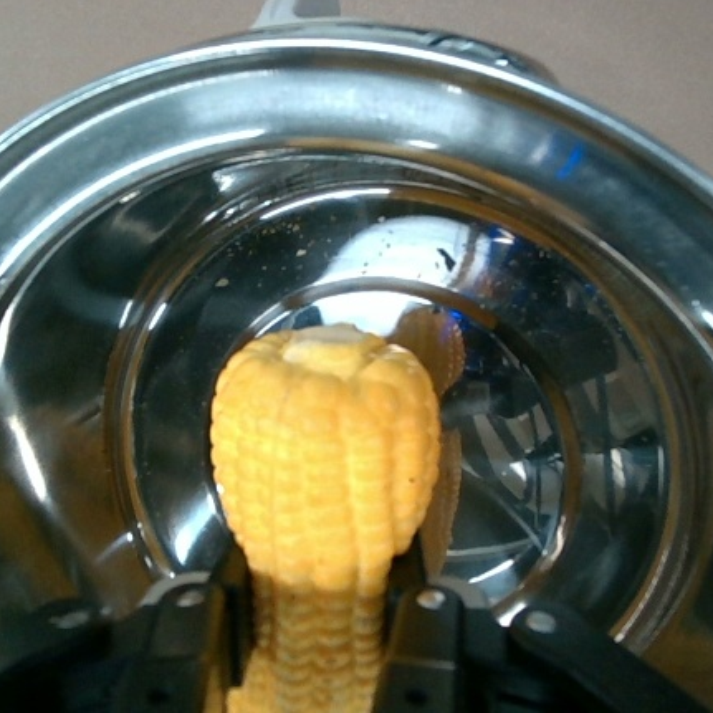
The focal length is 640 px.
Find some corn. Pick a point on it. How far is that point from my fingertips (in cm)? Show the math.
Where the fingertips would meet: at (330, 551), depth ≈ 16.4 cm
Corn: at (323, 411), depth ≈ 12.1 cm
Forward = object depth - fingertip depth = 12.1 - 16.4 = -4.3 cm
Right of the fingertips ≈ 0.1 cm
Down from the fingertips ≈ -4.2 cm
Total distance = √(forward² + right² + down²) = √((-4.3)² + 0.1² + (-4.2)²) = 6.0 cm
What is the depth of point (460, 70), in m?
0.113
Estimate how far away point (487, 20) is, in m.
0.232
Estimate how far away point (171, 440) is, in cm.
20.9
